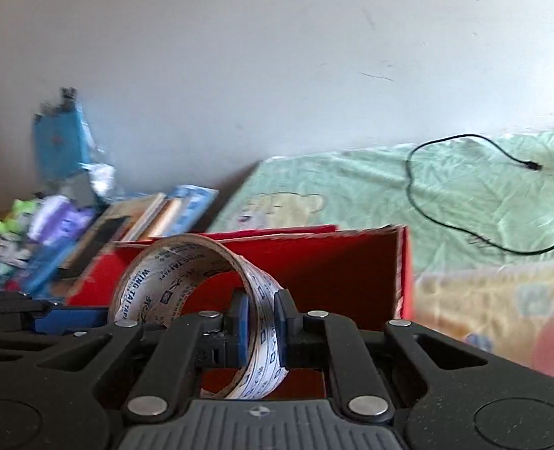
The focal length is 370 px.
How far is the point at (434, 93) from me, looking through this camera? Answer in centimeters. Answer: About 55.0 cm.
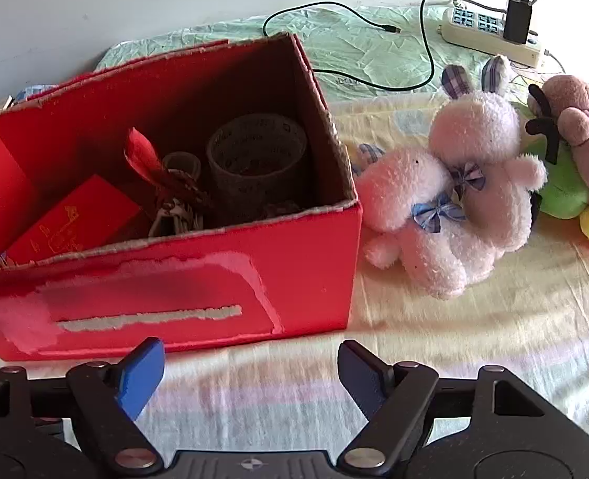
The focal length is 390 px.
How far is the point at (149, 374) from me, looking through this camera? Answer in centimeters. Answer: About 10.7 cm.
